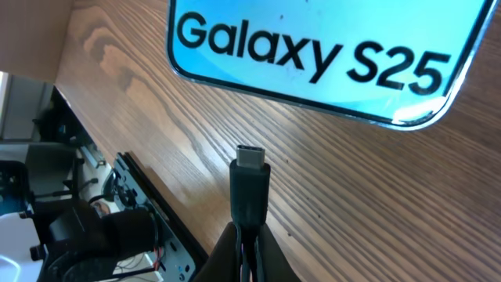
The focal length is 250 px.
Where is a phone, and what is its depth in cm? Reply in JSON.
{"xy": [364, 59], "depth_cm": 5.5}
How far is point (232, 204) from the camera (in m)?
0.086
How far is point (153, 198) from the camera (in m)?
0.374
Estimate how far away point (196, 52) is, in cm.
6.5
